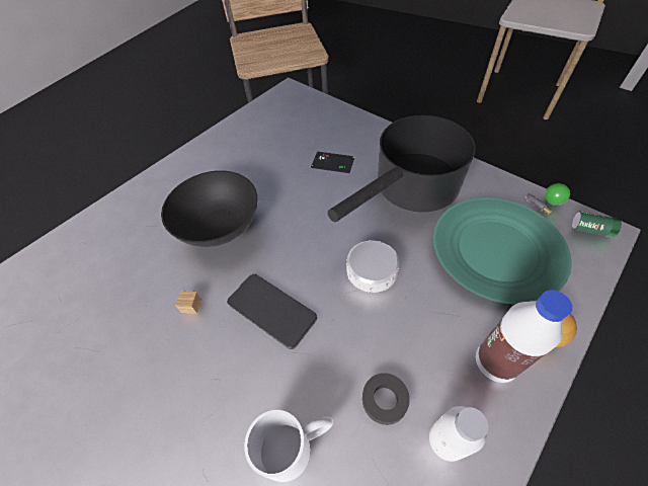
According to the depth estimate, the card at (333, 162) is 78.1 centimetres from the camera.
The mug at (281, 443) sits 46.7 centimetres from the camera.
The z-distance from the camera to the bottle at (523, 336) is 40.0 centimetres.
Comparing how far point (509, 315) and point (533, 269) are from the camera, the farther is point (533, 269).
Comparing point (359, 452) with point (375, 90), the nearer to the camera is point (359, 452).
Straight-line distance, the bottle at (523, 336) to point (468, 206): 32.5 centimetres.
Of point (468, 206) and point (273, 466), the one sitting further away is point (468, 206).
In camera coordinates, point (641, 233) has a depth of 158.7 centimetres.
